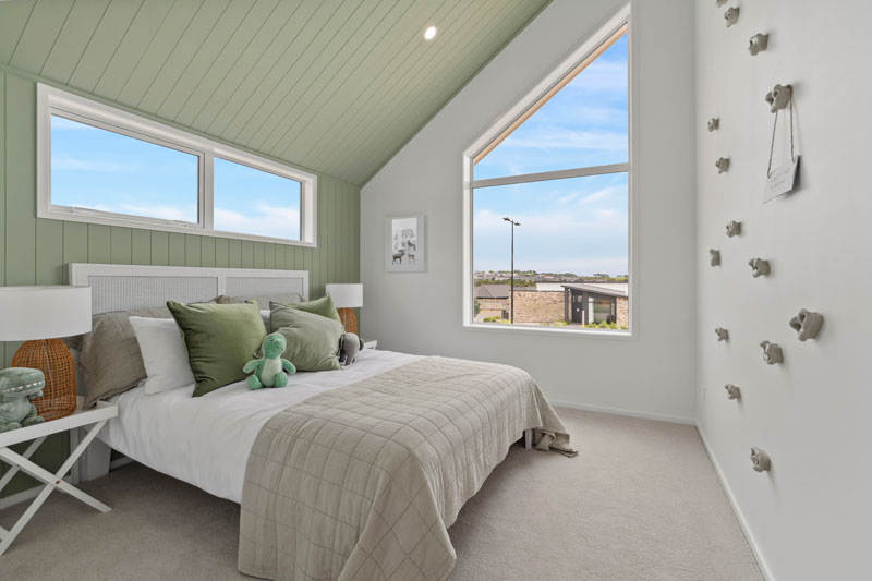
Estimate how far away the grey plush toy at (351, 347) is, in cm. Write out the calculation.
Endpoints: (345, 332), (345, 366)
Physical size ~ 24.0 cm
Size in pixels = 366 - 332 = 34 px
Focal length ~ 410 px
Depth = focal length * physical size / size in pixels = 410 * 24.0 / 34 = 289.4 cm
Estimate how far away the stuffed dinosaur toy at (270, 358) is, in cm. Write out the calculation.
Endpoints: (270, 333), (270, 388)
Physical size ~ 29.5 cm
Size in pixels = 388 - 333 = 55 px
Depth = focal length * physical size / size in pixels = 410 * 29.5 / 55 = 219.9 cm
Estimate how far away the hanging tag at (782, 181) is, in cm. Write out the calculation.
Endpoints: (798, 155), (766, 200)
Physical size ~ 18.8 cm
Size in pixels = sqrt((798 - 766)**2 + (200 - 155)**2) = 55 px
Depth = focal length * physical size / size in pixels = 410 * 18.8 / 55 = 140.1 cm
